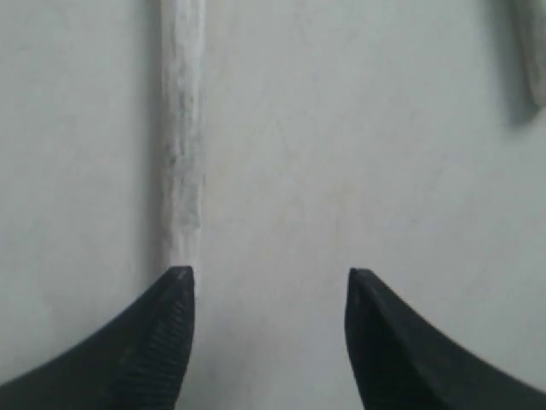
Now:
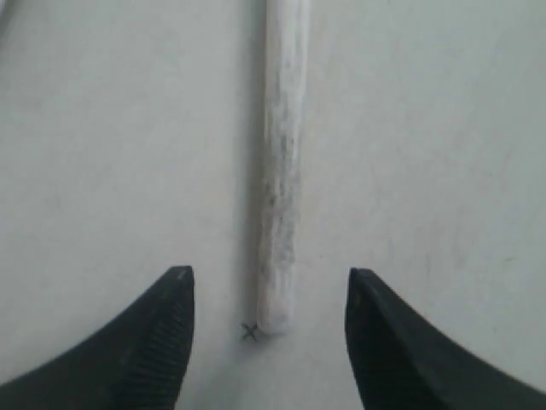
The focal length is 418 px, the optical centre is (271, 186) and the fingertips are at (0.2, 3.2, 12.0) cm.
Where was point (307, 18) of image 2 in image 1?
out of view
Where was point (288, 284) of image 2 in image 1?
[193, 248]
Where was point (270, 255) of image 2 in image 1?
[172, 218]
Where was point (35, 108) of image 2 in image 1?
out of view
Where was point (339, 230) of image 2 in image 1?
[247, 192]
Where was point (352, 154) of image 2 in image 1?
[256, 113]
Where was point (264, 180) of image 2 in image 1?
[163, 140]
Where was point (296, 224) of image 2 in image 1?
[200, 185]
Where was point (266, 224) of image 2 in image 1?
[167, 186]
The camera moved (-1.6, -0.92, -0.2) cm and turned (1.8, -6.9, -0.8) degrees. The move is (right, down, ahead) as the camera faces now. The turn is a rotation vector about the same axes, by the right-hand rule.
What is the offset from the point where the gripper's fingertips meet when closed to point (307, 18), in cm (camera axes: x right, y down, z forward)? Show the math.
Same point in image 1: out of view, so can't triangulate
Estimated depth ≈ 13.7 cm
Right of the camera = (x − centre x) × depth / focal length = (307 − 271) × 13.7 / 418 = 1.2 cm
Down from the camera = (y − centre y) × depth / focal length = (18 − 186) × 13.7 / 418 = -5.5 cm
From the fingertips = (right, down, depth) − fingertips = (1.2, -5.5, 13.7) − (0.2, 3.2, 12.0) = (1.0, -8.7, 1.7) cm
Is that point where the fingertips would close? no
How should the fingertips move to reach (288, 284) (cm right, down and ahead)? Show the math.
Same point in image 1: (193, 248)
Lens distortion: small
With the camera's turn undone = (193, 248) rotated by (-1.8, 6.9, 0.8) degrees = (243, 260)
Shift in x = 243 − 288 = -45 px
Pixels from centre = 243 − 271 = -28 px
Depth = (focal length × move right − pixels from centre × move ahead) / shift = (418 × (-1.6) − (-28) × (-0.2)) / (-45) = (-668.8 − 5.6) / (-45) = -674.4 / (-45) = 15.0 cm
Right of the camera = (x − centre x) × depth / focal length = (288 − 271) × 15.0 / 418 = 0.6 cm
Down from the camera = (y − centre y) × depth / focal length = (284 − 186) × 15.0 / 418 = 3.5 cm
From the fingertips = (right, down, depth) − fingertips = (0.6, 3.5, 15.0) − (0.2, 3.2, 12.0) = (0.4, 0.3, 3.0) cm
Is that point where the fingertips would close? no
